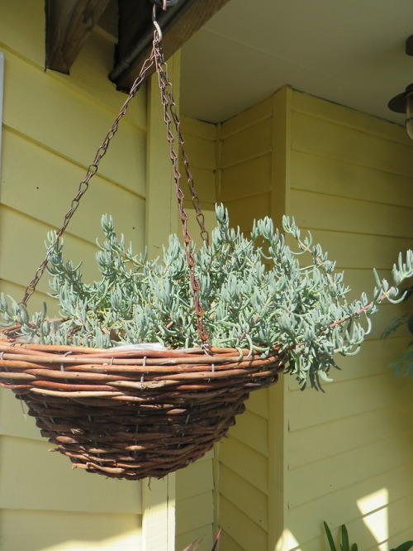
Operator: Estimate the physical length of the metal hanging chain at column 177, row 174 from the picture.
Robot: 0.450 metres
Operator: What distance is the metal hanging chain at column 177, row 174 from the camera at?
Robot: 0.859 metres
